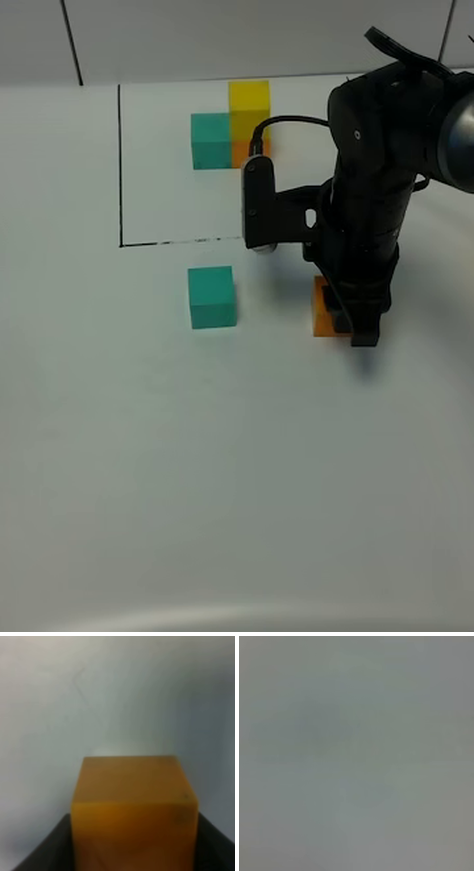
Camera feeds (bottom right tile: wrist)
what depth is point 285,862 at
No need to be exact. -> 35 centimetres.
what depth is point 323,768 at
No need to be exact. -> 40 centimetres.
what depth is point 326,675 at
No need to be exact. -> 47 centimetres.
